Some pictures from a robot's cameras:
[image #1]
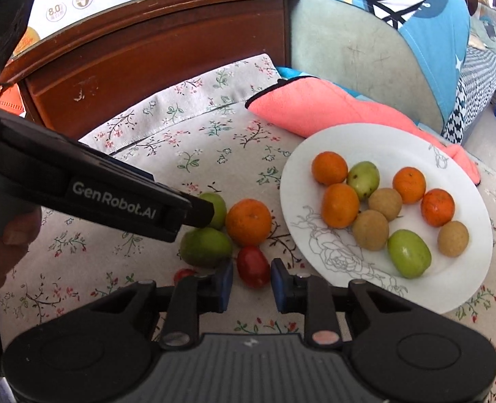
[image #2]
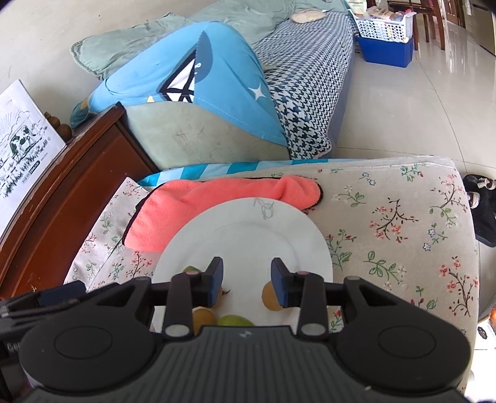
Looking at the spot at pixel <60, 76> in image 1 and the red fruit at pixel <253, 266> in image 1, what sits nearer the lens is the red fruit at pixel <253, 266> in image 1.
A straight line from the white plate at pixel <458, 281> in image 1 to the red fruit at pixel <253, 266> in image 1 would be 15 cm long.
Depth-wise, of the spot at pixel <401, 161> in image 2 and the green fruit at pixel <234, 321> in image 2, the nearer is the green fruit at pixel <234, 321> in image 2.
